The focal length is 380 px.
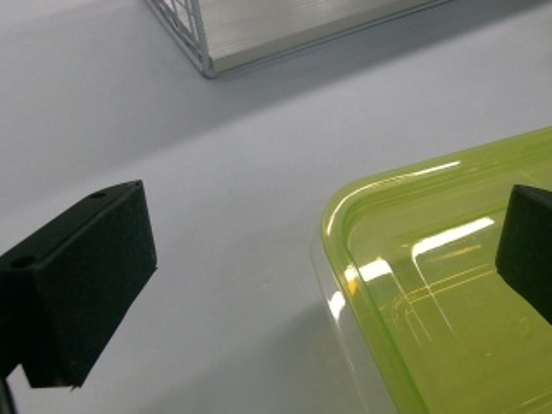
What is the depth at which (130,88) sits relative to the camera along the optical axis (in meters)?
0.243

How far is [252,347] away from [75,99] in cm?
19.1

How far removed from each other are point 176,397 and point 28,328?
8.9 centimetres

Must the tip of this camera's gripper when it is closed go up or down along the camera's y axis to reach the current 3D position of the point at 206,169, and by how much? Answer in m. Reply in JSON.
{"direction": "up", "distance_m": 0.022}

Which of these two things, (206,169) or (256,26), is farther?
(256,26)

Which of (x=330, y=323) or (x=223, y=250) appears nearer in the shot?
(x=330, y=323)

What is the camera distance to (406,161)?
20.0 cm

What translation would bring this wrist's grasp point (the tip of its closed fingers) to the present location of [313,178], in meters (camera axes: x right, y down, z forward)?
(0.002, -0.017, 0.084)

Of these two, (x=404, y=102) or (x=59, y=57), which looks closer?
(x=404, y=102)

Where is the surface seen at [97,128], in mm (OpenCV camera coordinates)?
(-103, -45, 222)

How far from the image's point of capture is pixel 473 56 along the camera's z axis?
0.839ft

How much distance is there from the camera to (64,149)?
213 mm

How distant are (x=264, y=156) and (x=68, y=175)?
0.338 ft

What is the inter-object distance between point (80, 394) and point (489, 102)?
26.0 centimetres

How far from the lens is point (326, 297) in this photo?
0.157 metres

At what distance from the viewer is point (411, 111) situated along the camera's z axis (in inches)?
8.79

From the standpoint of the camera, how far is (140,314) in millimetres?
156

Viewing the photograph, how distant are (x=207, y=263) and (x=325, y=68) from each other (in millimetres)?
157

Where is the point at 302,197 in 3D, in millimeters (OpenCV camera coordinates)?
(14, -5, 188)

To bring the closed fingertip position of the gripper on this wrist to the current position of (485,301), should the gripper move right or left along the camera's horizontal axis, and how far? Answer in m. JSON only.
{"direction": "right", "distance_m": 0.072}

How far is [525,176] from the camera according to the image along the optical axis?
19.1cm

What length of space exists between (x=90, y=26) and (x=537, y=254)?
0.322 m

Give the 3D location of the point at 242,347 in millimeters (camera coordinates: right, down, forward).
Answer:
(-13, 55, 147)

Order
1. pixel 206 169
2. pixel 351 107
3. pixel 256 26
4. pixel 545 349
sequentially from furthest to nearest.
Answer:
pixel 256 26 → pixel 351 107 → pixel 206 169 → pixel 545 349

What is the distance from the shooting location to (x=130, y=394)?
139mm

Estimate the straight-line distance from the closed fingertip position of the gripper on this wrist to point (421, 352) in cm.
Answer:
6.8

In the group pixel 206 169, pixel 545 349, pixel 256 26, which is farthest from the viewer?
pixel 256 26
